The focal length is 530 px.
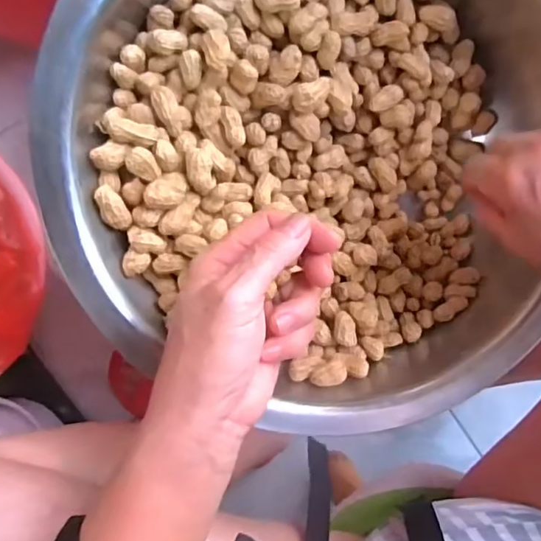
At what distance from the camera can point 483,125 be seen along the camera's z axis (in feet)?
1.279

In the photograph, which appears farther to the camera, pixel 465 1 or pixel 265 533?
pixel 265 533

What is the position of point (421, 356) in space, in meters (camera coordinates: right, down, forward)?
(0.118, 0.066, 0.395)

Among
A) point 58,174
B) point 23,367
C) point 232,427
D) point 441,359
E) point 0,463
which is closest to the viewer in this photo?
point 232,427

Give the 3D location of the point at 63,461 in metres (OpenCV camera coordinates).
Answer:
(-0.135, 0.126, 0.370)

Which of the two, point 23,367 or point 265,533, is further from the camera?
point 23,367

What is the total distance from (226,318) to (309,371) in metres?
0.134

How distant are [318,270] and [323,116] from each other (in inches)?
5.13

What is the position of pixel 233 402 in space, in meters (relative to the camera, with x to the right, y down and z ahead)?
(-0.016, 0.064, 0.262)

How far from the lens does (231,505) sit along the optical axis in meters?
0.671

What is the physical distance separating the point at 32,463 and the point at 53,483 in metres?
0.022

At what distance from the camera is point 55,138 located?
0.311 metres

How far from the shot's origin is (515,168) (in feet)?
0.874

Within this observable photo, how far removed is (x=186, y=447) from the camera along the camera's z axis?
0.830 feet

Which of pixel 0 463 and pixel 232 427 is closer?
pixel 232 427

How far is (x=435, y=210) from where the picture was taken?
1.367 ft

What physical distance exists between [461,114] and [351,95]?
87 mm

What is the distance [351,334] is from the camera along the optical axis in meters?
0.373

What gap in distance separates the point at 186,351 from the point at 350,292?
0.551 ft

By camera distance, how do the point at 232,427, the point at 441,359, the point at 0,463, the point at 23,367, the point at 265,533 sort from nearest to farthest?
the point at 232,427 < the point at 0,463 < the point at 441,359 < the point at 265,533 < the point at 23,367

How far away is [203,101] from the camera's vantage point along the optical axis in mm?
336

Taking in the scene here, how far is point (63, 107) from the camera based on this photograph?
1.005 feet

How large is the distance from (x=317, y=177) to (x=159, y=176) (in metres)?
0.109
